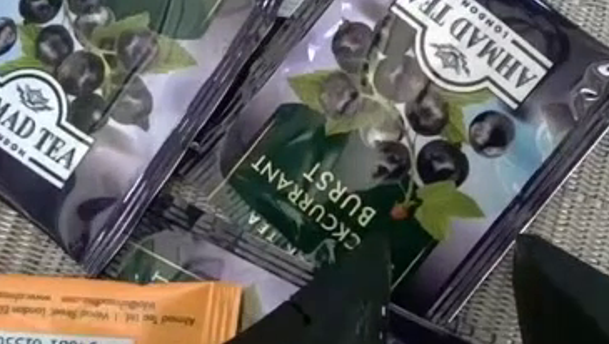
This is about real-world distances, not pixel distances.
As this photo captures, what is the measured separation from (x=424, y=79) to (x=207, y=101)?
44 mm

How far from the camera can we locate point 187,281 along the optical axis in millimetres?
103

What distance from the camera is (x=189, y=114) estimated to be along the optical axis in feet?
0.368

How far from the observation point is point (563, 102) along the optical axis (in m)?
0.100

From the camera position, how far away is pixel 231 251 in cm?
10.3

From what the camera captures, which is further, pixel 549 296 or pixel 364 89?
pixel 364 89

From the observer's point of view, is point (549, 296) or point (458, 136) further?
point (458, 136)

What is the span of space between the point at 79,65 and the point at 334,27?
5.2 cm

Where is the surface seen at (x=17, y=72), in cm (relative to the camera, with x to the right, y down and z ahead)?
(-5.7, -2.0, 11.8)

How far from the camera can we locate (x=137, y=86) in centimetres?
11.5

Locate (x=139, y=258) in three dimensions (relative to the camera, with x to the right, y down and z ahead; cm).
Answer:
(-3.0, 1.6, 10.6)

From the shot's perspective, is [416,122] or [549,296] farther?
[416,122]

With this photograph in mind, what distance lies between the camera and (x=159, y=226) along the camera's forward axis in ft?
0.348

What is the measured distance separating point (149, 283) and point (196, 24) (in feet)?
0.172

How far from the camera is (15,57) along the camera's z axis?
0.392ft

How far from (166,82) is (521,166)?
73mm

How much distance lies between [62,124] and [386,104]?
6.4cm

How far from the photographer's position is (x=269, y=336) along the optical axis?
6.6cm

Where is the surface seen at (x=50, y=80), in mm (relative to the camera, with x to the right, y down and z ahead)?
(-50, -18, 117)

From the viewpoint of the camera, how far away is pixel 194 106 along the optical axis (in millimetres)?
113

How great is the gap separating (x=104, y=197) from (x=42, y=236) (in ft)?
0.049
